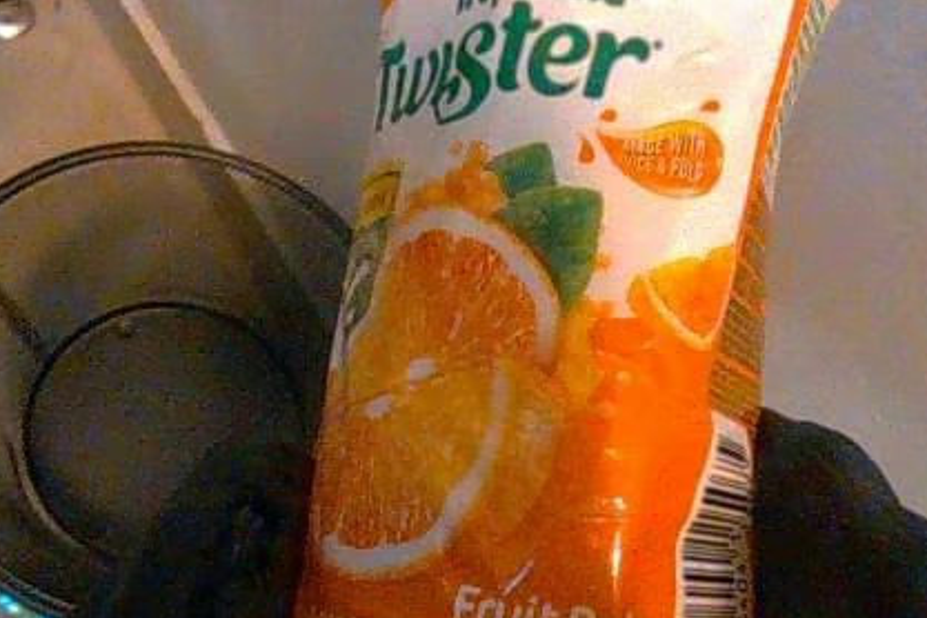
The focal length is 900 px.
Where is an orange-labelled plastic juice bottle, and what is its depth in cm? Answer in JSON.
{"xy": [525, 599], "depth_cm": 7.3}
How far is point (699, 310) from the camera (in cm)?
7.8
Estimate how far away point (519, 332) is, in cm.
7.6
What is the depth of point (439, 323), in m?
0.08
